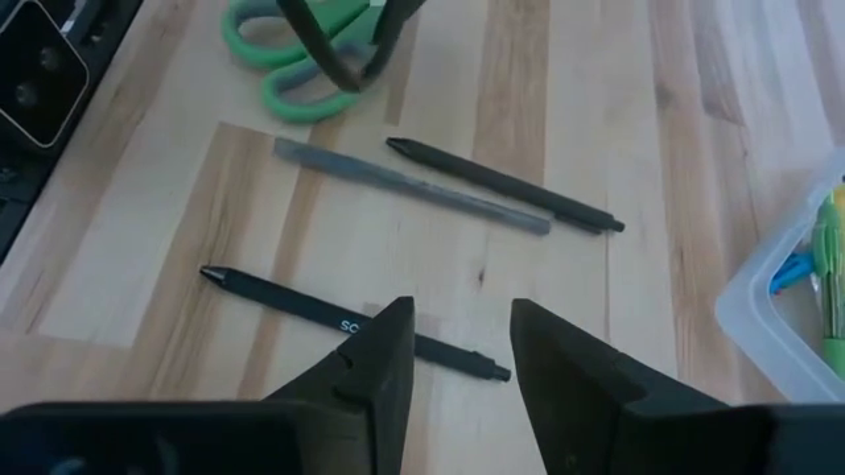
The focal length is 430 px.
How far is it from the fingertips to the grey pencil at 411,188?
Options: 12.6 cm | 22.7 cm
12.6 cm

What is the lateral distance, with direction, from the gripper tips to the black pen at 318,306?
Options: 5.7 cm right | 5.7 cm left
5.7 cm left

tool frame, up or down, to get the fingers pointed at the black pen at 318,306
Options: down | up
down

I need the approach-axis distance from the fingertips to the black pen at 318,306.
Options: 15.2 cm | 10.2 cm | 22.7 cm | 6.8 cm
6.8 cm

